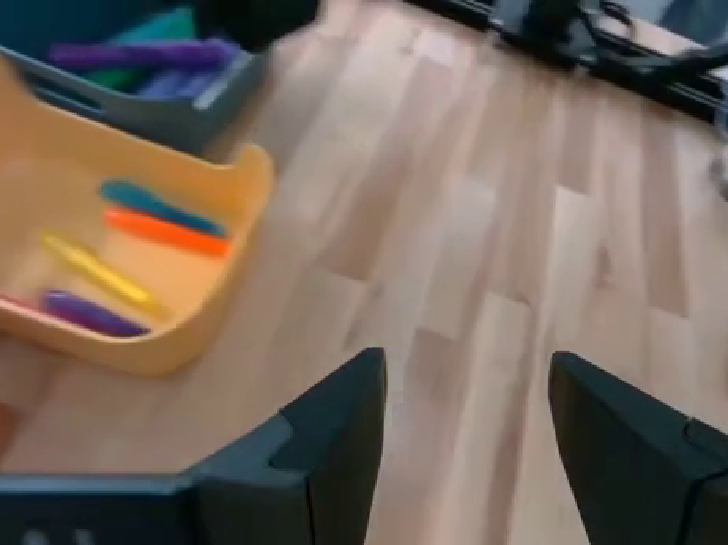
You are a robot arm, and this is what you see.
**Question:** how much further does the gripper need to advance to be level with the purple marker seen at <62, 304>
Answer in a sentence.
**Answer:** The forward offset of the purple marker seen at <62, 304> from the gripper's fingertips along the gripper's pointing direction is 0.177m.

**Question:** Ignoring left-right and up-down, how far ahead of the fingers along the approach axis is the yellow bin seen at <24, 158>? Answer in a sentence.
**Answer:** Depth-wise, along the approach, the yellow bin lies in front of the fingers by 0.249m.

**Question:** how much do we translate the arm in the plane at right angles to the fingers to target the yellow bin
Answer in a sentence.
**Answer:** To face the yellow bin head-on, the hand should translate 0.284m to the left and 0.022m up.

**Question:** Please estimate how far the orange marker seen at <142, 226> lies ahead of the gripper tips along its pointing axis. Answer in a sentence.
**Answer:** Only counting the approach direction, the orange marker seen at <142, 226> is forward of the fingertip plane by 0.232m.

**Question:** Quick one: is the purple marker seen at <62, 304> leftward of the tool tip? Yes or no?
**Answer:** Yes

**Question:** Does the orange marker seen at <142, 226> appear on the left or right relative to the tool tip? Answer in a sentence.
**Answer:** To center on the orange marker seen at <142, 226>, the arm must translate left.

